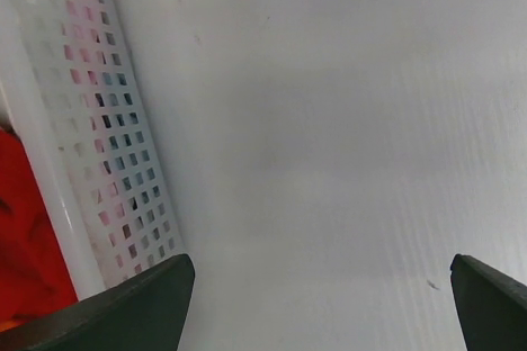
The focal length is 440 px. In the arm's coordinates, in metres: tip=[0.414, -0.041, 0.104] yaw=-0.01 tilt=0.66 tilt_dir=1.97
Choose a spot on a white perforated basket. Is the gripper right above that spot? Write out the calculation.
White perforated basket: pixel (53, 32)
Where the gripper would land: (374, 196)
Error right in the picture: about -0.129 m
Error up in the picture: about 0.080 m
Picture right, in the arm's axes = (cos(yaw), sin(yaw)) = (cos(-0.01), sin(-0.01)) = (1.000, -0.010)
Picture up, in the arm's axes = (-sin(yaw), cos(yaw)) = (0.010, 1.000)
Move = error right * picture right + error up * picture up = -0.129 * (1.000, -0.010) + 0.080 * (0.010, 1.000) = (-0.128, 0.081) m
Goal = tip + move = (0.414, -0.041) + (-0.128, 0.081) = (0.286, 0.040) m
Length of the move = sqrt((-0.128)^2 + 0.081^2) = 0.151 m
Lined up (within 0.02 m)? 0.151 >= 0.02, so no
